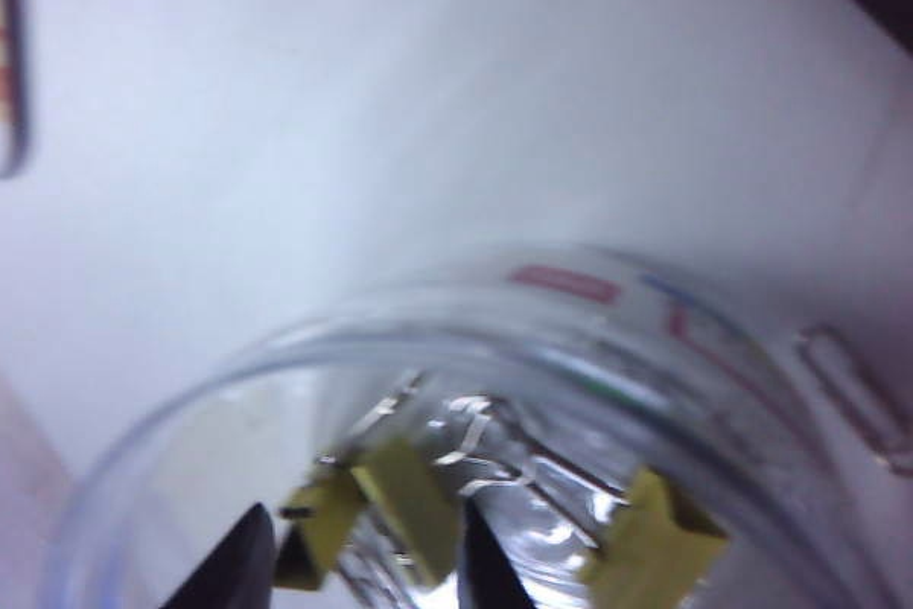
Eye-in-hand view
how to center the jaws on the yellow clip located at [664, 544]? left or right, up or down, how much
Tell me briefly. The move is 45 millimeters to the right and 17 millimeters down.
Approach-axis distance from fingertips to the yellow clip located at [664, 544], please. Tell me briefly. 8 millimeters.
